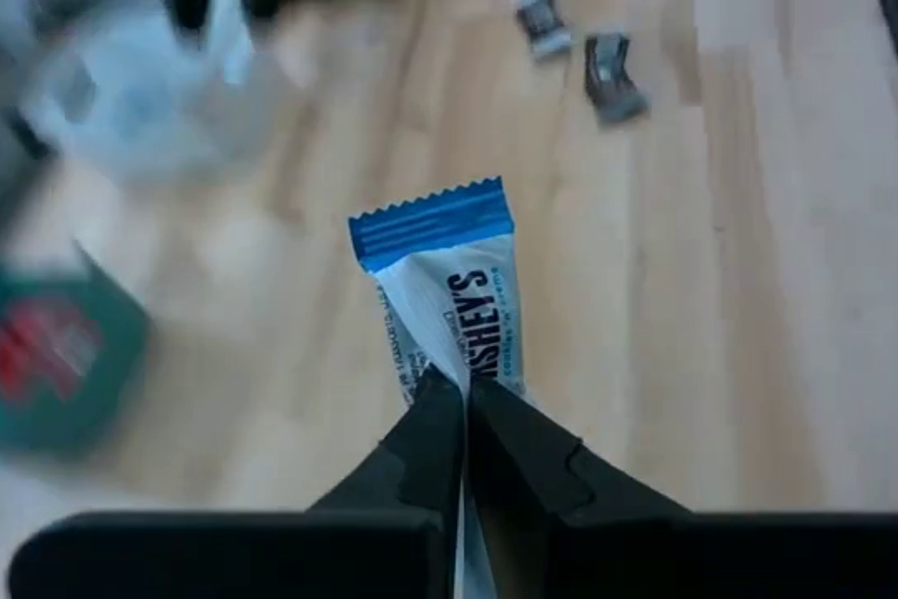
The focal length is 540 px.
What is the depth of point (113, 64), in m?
0.524
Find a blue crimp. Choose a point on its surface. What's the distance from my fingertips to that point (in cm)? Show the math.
Where the fingertips would meet: at (465, 398), depth ≈ 11.0 cm
Blue crimp: at (461, 215), depth ≈ 10.2 cm
Ahead = object depth - fingertip depth = 10.2 - 11.0 = -0.8 cm
Right of the fingertips ≈ -0.1 cm
Down from the fingertips ≈ -3.6 cm
Total distance = √(ahead² + right² + down²) = √((-0.8)² + (-0.1)² + (-3.6)²) = 3.7 cm
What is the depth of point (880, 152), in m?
0.274
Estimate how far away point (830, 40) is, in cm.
31.6
